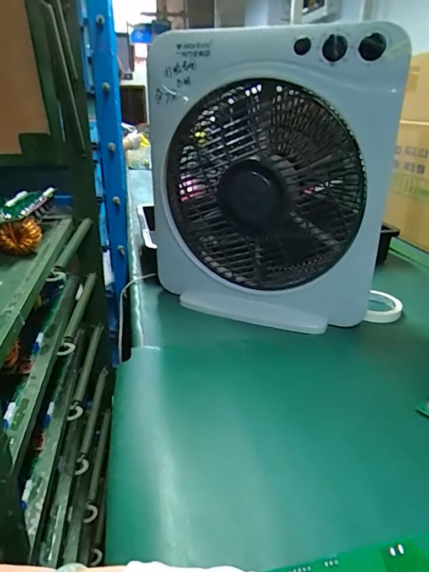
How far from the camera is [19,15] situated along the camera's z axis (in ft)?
2.106

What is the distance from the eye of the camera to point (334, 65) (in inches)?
21.30

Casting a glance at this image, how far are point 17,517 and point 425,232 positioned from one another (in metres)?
0.987

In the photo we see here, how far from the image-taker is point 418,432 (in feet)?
1.575

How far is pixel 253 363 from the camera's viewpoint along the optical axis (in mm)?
606

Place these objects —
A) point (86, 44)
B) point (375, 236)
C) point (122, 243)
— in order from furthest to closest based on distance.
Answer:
1. point (122, 243)
2. point (86, 44)
3. point (375, 236)

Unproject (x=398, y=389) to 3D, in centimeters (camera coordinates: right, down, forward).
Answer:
(23.8, 13.3, 53.5)

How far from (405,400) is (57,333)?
506mm

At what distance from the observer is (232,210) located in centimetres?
65.5

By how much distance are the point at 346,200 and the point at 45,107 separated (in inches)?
20.76

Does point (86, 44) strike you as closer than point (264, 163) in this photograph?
No

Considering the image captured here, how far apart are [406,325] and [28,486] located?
2.007 ft

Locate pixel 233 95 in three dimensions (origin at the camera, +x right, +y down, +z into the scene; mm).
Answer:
(29, -293, 643)

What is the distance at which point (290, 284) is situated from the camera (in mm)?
680

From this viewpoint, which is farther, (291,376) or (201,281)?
(201,281)

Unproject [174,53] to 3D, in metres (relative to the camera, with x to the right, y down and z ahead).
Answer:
(-0.057, -0.331, 0.596)

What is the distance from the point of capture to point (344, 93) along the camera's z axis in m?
0.566

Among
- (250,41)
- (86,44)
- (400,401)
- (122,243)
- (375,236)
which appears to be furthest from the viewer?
(122,243)

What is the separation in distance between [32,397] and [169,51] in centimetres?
50.3

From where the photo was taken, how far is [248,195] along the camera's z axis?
2.073 feet

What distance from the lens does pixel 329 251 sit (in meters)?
0.634

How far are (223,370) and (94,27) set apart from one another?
69.2 cm

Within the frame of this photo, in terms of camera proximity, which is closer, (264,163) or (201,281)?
(264,163)
